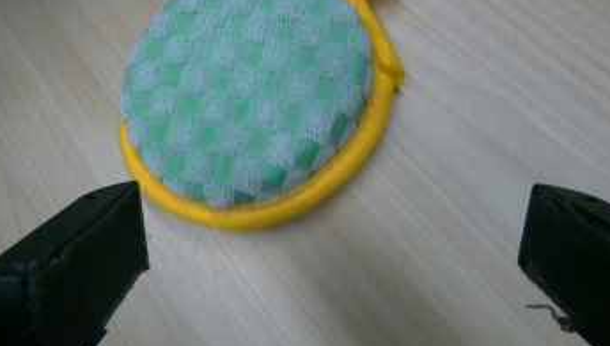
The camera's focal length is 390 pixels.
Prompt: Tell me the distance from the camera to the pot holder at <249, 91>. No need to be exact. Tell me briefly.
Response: It's roughly 0.16 m from the lens.

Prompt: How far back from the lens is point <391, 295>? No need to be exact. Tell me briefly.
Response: Depth: 0.15 m.

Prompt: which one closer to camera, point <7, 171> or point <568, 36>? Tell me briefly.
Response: Point <568, 36> is closest.

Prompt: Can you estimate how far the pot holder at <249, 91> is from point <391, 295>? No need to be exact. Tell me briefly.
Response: About 0.10 m apart.

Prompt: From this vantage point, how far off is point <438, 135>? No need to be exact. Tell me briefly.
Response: It's 0.17 m away.

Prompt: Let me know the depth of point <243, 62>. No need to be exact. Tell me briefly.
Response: That's 0.16 m.

